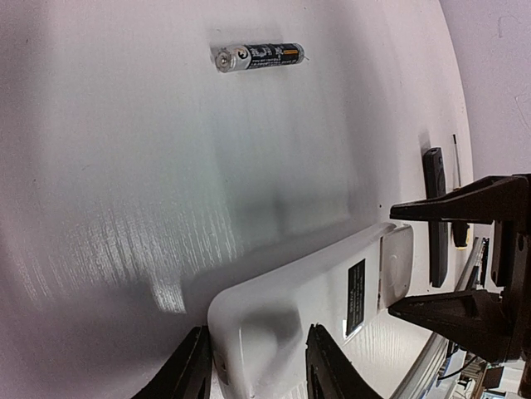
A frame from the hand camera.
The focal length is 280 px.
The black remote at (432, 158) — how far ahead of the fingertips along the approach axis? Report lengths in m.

0.161 meters

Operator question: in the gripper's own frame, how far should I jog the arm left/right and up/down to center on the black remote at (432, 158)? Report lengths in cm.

right 16.4 centimeters, up 2.0 centimeters

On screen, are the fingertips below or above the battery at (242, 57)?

below

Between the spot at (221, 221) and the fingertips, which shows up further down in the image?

the fingertips

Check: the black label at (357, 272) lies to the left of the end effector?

nope

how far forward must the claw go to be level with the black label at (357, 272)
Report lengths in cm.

3.6 centimeters

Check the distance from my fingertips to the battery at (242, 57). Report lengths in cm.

10.3 centimeters

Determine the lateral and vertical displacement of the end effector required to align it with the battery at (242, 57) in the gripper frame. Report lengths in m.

left 0.005 meters, up 0.092 meters

